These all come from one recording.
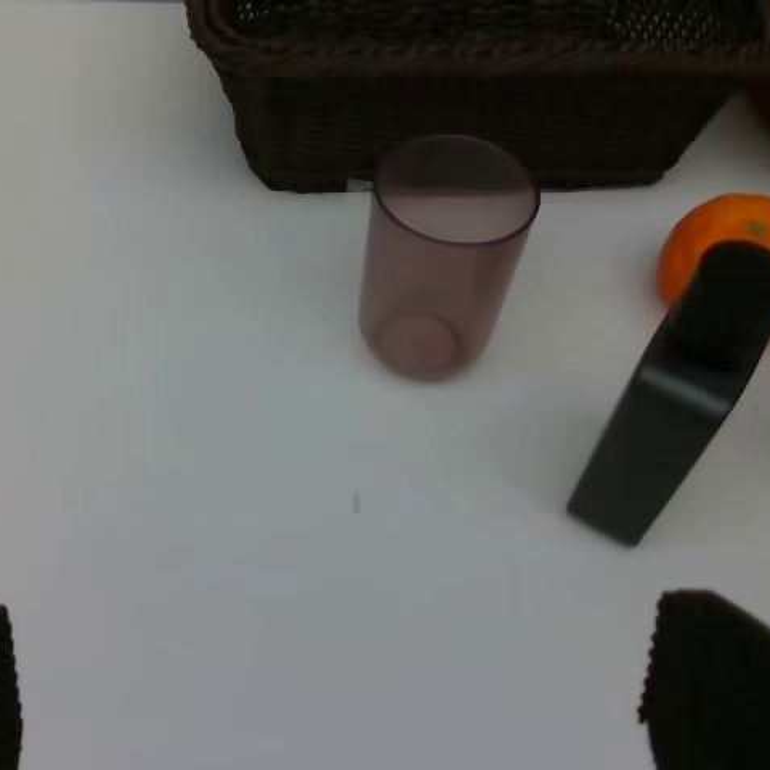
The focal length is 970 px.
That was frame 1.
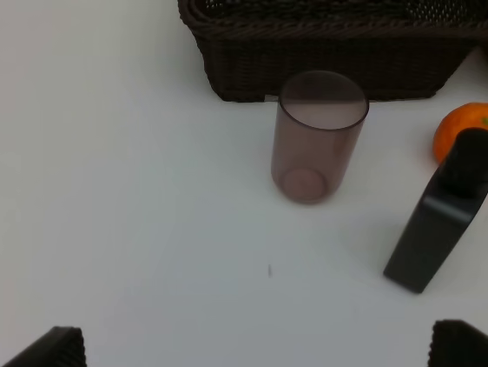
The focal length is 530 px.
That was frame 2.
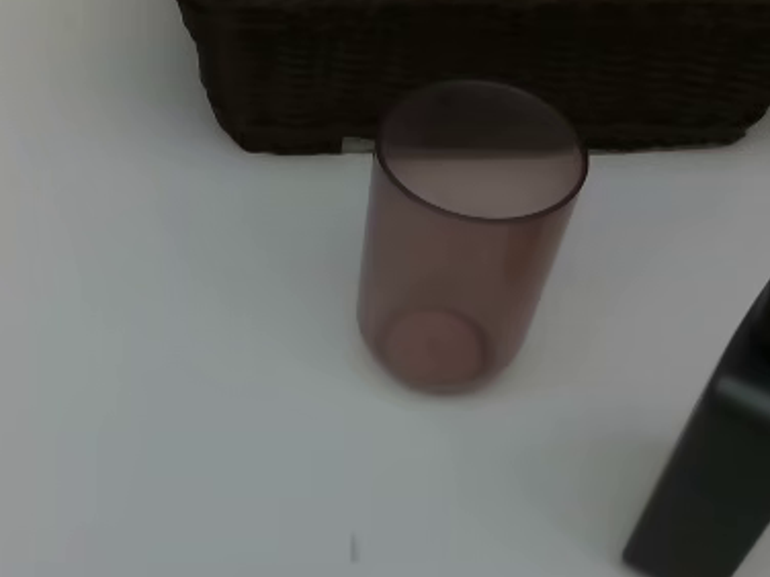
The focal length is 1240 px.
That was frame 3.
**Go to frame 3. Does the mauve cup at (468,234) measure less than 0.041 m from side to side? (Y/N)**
N.

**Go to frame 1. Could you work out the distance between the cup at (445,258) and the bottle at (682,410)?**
0.106 m.

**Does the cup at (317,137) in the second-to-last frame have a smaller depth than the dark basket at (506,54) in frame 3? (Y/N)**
Y.

